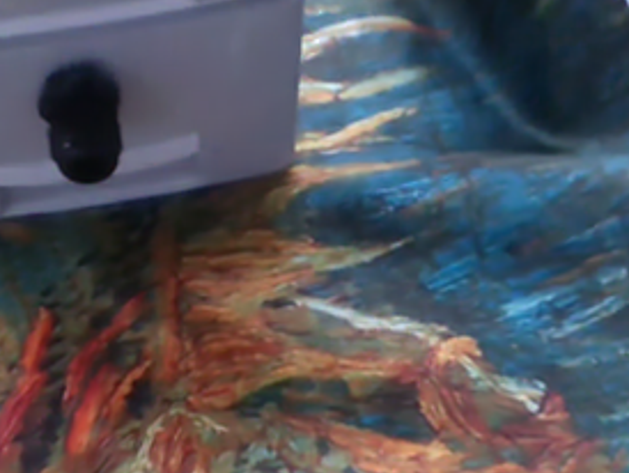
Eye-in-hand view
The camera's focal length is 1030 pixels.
the knob at 76,102, width
Give it in metres. -> 0.023
camera to the knob at 76,102 distance pls
Give it in metres. -> 0.352
